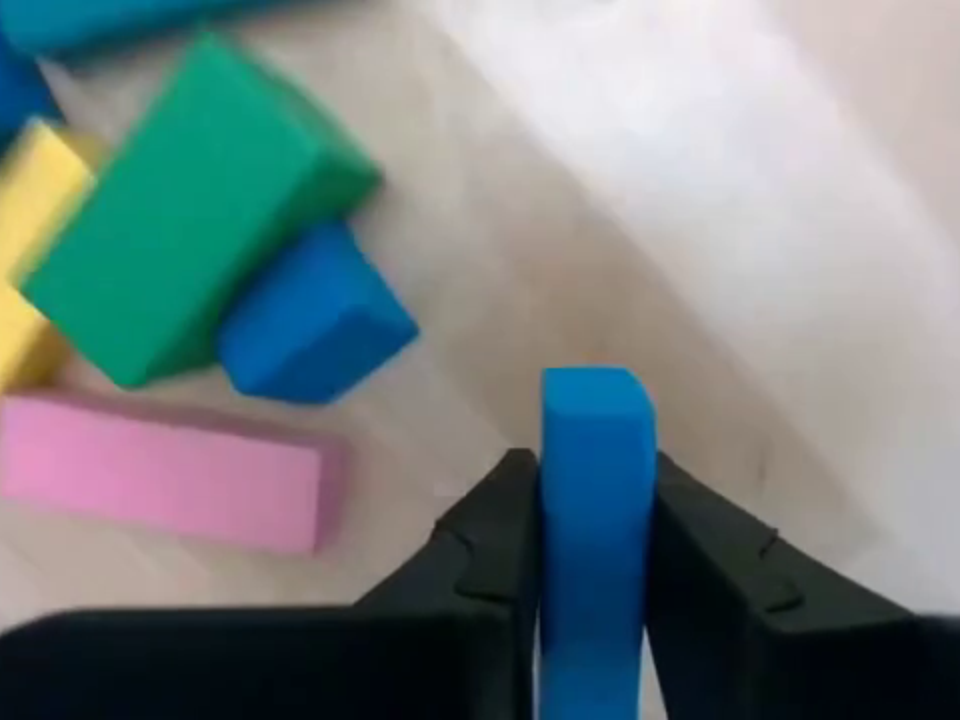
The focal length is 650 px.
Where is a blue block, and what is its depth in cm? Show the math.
Position in the image: (319, 323)
Opposite edges: (234, 382), (377, 273)
Apparent span = sqrt((377 - 234)^2 + (382 - 273)^2) = 180 px
Physical span ≈ 3.5 cm
Depth = focal length * physical span / apparent span = 650 * 3.5 / 180 = 12.6 cm
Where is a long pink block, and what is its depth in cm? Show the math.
Position in the image: (221, 479)
Opposite edges: (155, 526), (178, 410)
Apparent span = sqrt((178 - 155)^2 + (526 - 410)^2) = 118 px
Physical span ≈ 2.6 cm
Depth = focal length * physical span / apparent span = 650 * 2.6 / 118 = 14.3 cm
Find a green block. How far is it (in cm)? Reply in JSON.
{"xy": [239, 167], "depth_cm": 11.0}
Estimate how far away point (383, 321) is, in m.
0.127
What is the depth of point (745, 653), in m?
0.061
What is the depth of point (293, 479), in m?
0.135
